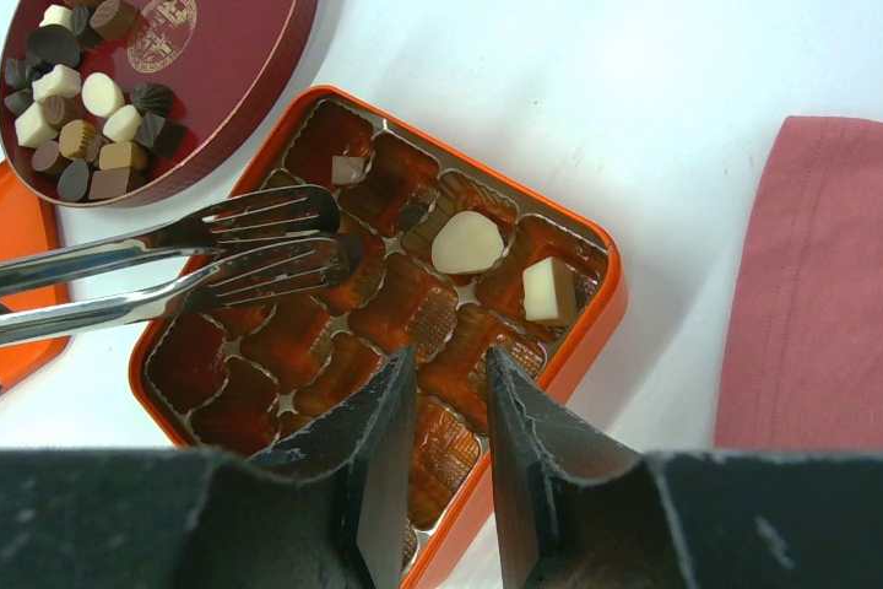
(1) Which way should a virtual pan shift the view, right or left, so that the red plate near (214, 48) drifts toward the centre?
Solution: left
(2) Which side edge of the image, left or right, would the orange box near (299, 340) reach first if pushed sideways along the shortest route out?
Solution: left
